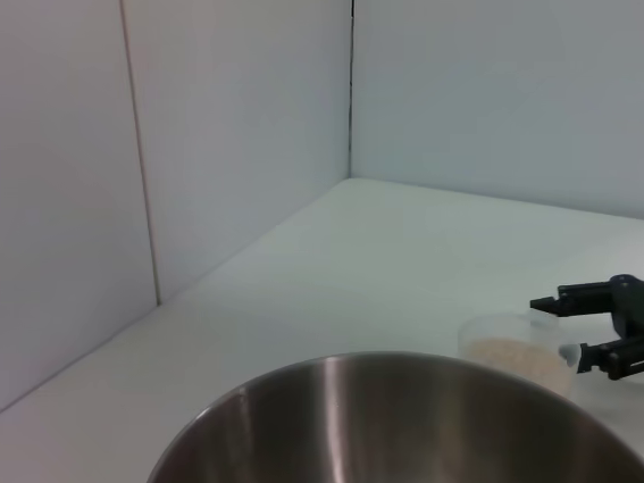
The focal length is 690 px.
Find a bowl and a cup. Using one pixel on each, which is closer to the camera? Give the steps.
Bowl: at (423, 444), depth ≈ 38.6 cm
Cup: at (518, 354), depth ≈ 44.0 cm
Depths: 38.6 < 44.0
Closer to the camera: bowl
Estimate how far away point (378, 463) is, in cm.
38.7
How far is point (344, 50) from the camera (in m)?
0.83
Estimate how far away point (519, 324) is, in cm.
46.4
